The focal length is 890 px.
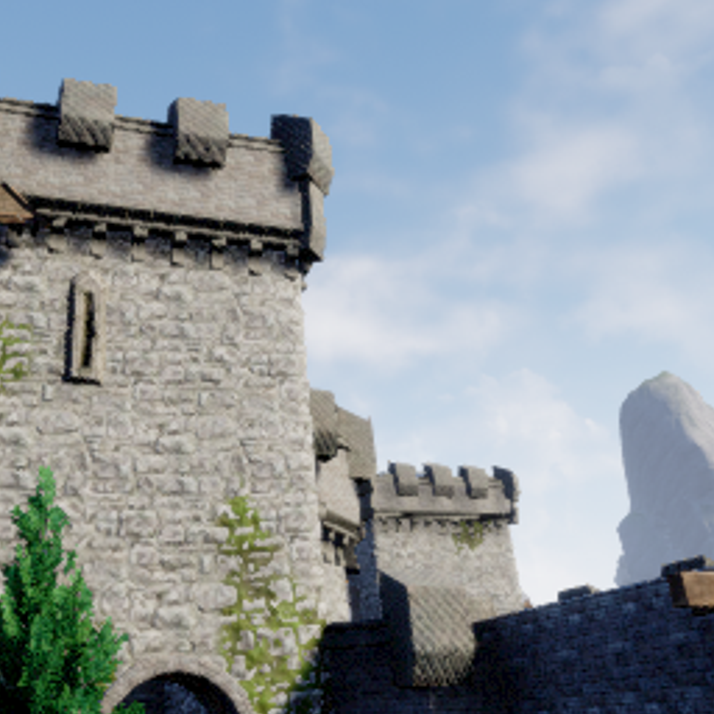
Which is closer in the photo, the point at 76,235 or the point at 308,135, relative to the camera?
the point at 76,235

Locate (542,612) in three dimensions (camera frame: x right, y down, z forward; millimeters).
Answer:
(3374, 4729, 18825)

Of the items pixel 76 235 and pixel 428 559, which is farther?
pixel 428 559

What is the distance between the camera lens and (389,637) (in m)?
19.5

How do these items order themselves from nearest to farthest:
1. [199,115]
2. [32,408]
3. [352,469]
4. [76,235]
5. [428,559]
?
[32,408] → [76,235] → [199,115] → [352,469] → [428,559]

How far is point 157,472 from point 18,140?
8712 millimetres

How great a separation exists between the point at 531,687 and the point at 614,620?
296 centimetres

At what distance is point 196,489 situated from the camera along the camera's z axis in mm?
19843

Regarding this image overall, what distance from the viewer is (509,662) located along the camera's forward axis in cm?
1975

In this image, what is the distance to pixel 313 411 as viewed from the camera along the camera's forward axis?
2585cm

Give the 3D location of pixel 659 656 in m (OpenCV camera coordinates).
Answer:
(4.67, 4.63, 16.08)

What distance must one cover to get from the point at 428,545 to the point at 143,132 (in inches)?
1628

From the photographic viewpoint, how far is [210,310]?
21520 millimetres

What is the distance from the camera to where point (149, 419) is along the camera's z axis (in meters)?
19.9

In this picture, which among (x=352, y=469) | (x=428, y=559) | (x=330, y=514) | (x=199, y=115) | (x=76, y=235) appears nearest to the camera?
(x=76, y=235)

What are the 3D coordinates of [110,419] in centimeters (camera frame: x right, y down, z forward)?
(-553, 132, 1953)

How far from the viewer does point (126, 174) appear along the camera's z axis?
21435 millimetres

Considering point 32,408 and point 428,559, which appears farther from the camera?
point 428,559

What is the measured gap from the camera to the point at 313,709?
19.3 metres

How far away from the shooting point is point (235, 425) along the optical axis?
20.8 m

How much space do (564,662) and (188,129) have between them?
1441 centimetres

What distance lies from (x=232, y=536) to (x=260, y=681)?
2.83 m

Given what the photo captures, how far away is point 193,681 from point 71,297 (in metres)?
8.57
